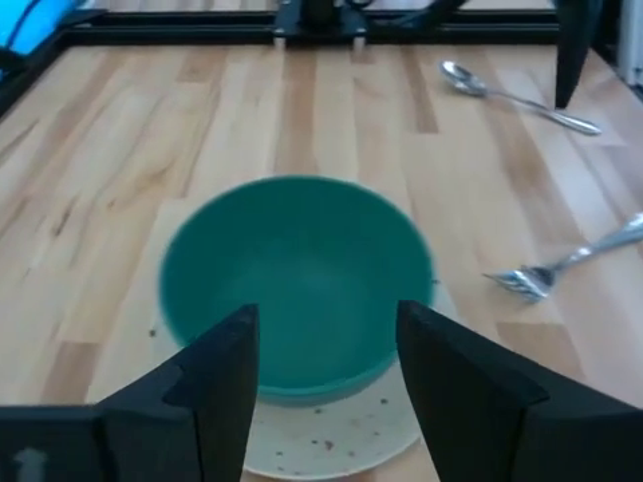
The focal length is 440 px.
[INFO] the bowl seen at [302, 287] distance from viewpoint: 30.2 centimetres
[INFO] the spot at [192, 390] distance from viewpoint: 6.2 centimetres
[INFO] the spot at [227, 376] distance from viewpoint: 7.1 centimetres
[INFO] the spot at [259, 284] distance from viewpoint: 29.7 centimetres
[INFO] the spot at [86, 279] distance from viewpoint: 31.5 centimetres
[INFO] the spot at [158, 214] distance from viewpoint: 36.6 centimetres
